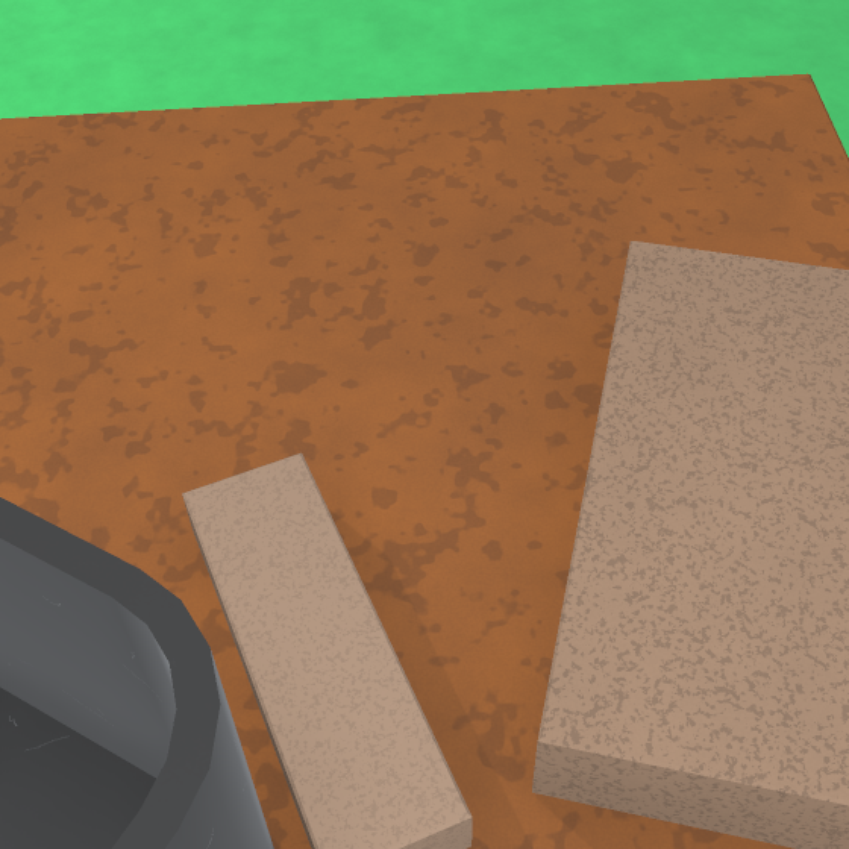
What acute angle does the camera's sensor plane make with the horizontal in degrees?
40
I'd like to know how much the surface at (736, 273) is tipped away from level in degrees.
0
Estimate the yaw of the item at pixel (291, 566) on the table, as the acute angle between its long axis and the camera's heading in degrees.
22
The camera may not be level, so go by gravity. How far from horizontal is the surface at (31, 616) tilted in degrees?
90
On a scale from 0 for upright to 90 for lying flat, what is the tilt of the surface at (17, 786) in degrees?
90
